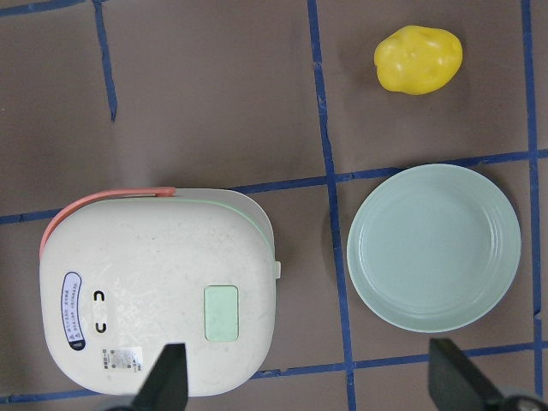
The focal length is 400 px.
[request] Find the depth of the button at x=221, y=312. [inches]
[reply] 11.9
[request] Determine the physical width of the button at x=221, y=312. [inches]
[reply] 1.0
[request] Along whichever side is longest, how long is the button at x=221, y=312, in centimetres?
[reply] 4.4
